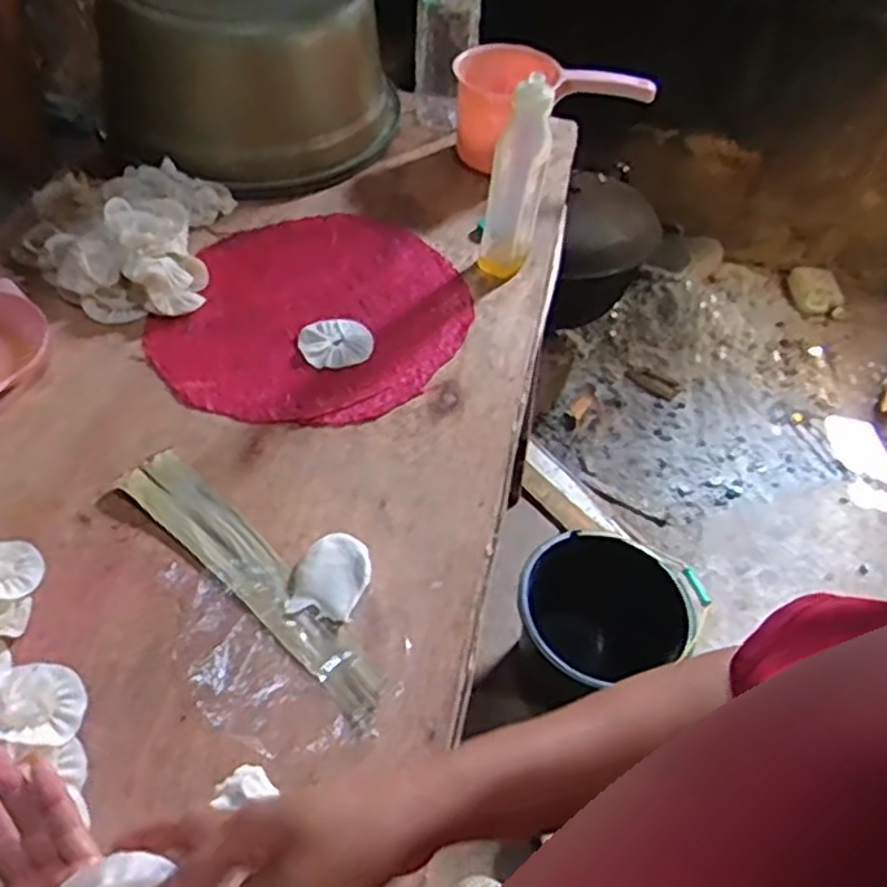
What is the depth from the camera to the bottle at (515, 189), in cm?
87.6
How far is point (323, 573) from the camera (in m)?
0.647
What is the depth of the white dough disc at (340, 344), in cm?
85.5
